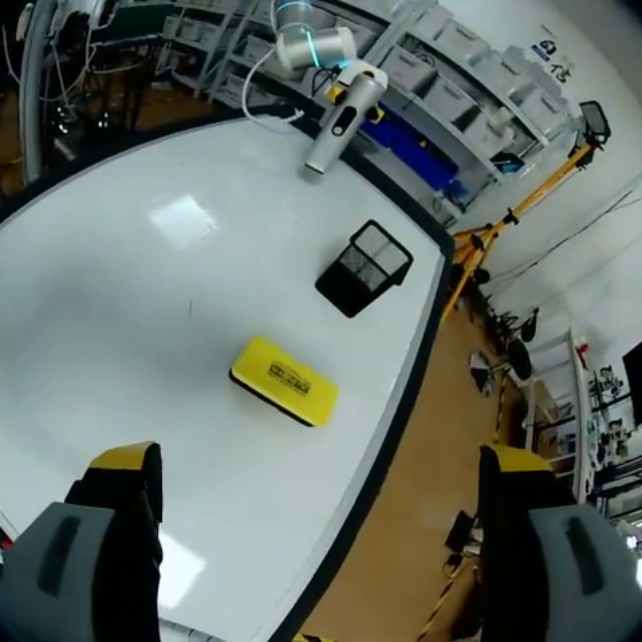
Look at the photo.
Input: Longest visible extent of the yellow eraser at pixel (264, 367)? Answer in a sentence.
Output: My estimate is 10.4 centimeters.
